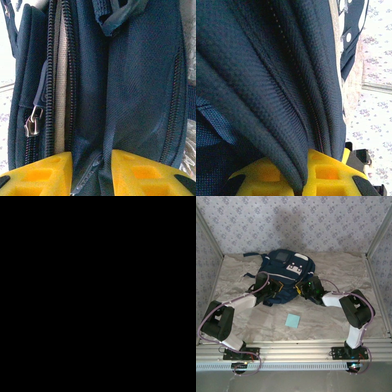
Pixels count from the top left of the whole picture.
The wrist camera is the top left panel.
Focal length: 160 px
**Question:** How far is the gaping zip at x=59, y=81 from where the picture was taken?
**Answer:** 0.086 m.

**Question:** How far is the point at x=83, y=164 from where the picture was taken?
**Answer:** 0.092 m.

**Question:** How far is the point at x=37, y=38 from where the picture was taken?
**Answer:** 0.091 m.

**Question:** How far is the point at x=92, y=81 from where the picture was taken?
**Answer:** 0.087 m.

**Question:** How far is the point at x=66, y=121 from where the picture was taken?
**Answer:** 0.089 m.

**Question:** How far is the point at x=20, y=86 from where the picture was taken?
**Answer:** 0.091 m.

